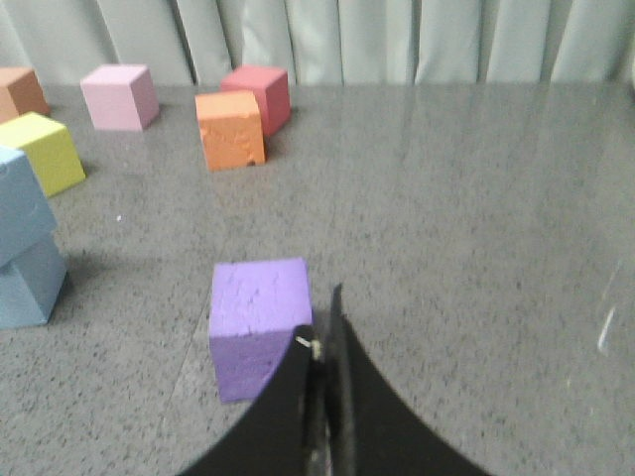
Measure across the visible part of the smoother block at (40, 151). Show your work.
True size ~ 8.7 cm
Endpoints: (23, 115), (60, 190)
Apparent size = sqrt((60 - 23)**2 + (190 - 115)**2) = 84 px
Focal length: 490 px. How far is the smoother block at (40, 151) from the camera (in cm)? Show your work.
Depth = focal length * true size / apparent size = 490 * 8.7 / 84 = 50.8 cm
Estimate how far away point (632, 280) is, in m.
0.38
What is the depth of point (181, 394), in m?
0.31
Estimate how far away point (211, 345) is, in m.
0.27
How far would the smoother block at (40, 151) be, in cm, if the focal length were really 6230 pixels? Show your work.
Depth = focal length * true size / apparent size = 6230 * 8.7 / 84 = 645.2 cm
